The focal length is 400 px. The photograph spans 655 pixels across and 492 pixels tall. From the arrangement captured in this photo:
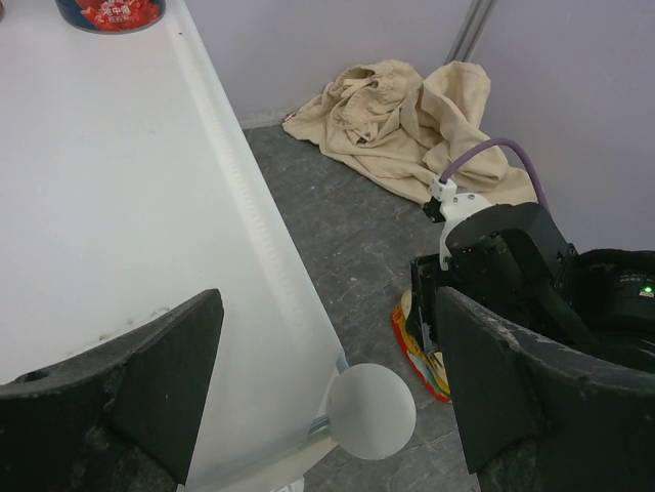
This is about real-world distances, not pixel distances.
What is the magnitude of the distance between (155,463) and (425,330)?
34.7cm

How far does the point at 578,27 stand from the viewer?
24.48 inches

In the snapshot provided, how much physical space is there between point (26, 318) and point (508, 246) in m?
0.270

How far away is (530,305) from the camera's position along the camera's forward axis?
0.919 ft

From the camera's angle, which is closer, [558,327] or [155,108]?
[155,108]

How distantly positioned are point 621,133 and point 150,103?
2.206ft

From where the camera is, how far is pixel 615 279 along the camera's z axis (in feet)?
0.845

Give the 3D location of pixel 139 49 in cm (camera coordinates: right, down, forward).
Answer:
(-13.3, -13.4, 27.1)

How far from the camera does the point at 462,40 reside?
0.792 metres

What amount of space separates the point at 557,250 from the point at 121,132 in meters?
0.287

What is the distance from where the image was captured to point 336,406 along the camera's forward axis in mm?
152

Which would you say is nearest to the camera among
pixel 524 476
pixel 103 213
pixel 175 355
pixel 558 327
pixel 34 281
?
pixel 524 476

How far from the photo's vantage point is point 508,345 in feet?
0.296

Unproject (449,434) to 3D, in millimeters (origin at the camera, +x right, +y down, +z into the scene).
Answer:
(136, 221, 466)

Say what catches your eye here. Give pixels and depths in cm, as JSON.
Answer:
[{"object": "corner knob", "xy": [370, 410], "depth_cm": 15.1}]

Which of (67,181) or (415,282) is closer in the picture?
(67,181)

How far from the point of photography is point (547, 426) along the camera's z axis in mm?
72

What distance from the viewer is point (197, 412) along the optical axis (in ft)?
0.397
